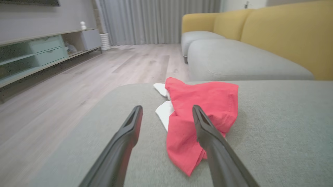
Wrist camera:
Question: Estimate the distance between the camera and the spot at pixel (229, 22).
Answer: 1.73 m

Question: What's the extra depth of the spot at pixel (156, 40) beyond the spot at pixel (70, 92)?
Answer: 2.23 m

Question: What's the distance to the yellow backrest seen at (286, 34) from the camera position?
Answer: 0.83 m

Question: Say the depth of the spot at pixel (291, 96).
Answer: 0.33 m

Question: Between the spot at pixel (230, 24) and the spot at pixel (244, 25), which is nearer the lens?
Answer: the spot at pixel (244, 25)

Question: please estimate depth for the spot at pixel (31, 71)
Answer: 1.33 m

